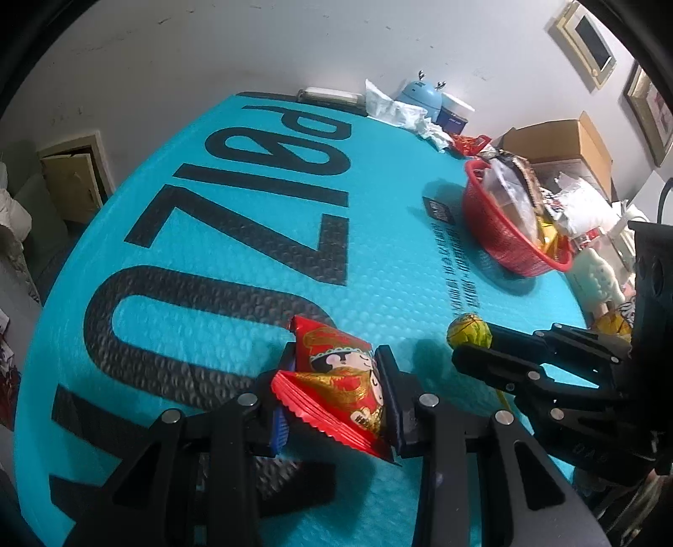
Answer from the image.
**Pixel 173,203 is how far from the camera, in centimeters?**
Approx. 18.0 cm.

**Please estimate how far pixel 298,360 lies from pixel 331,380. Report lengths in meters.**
Approx. 0.027 m.

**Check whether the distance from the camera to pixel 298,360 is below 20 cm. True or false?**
True.

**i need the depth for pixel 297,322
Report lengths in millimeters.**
Approx. 121 mm.

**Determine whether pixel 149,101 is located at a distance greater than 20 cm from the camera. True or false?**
True.

